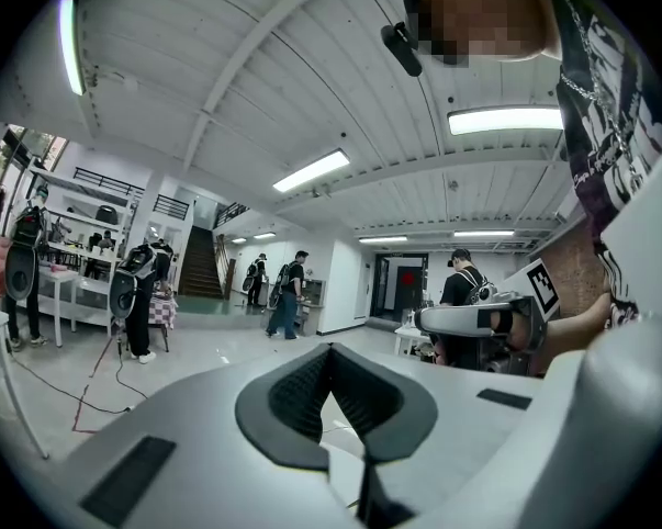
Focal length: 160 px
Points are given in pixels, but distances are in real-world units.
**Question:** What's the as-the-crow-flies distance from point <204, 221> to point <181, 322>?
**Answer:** Measured in 3D, the distance from point <204, 221> to point <181, 322> is 4.76 m.

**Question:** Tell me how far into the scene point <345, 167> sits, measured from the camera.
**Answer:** The scene depth at point <345, 167> is 2.17 m.

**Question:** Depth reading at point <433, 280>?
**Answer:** The range from the camera to point <433, 280> is 4.63 m.

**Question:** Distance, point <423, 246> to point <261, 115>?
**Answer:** Measured in 3D, the distance from point <423, 246> to point <261, 115> is 4.97 m.

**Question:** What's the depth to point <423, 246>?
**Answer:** The camera is separated from point <423, 246> by 4.66 m.

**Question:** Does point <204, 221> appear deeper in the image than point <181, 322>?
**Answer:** yes

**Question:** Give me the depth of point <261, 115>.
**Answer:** Point <261, 115> lies at roughly 1.37 m from the camera.

